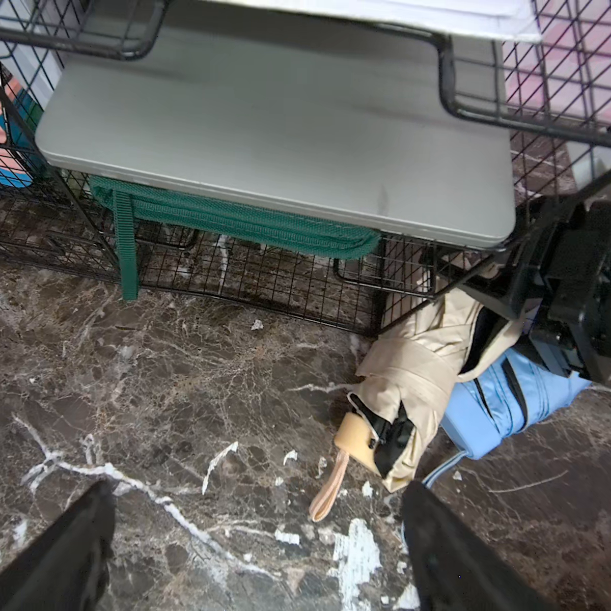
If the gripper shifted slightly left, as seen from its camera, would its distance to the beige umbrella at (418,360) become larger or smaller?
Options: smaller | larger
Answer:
larger
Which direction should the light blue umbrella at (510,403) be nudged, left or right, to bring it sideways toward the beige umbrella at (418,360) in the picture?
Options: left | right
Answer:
left
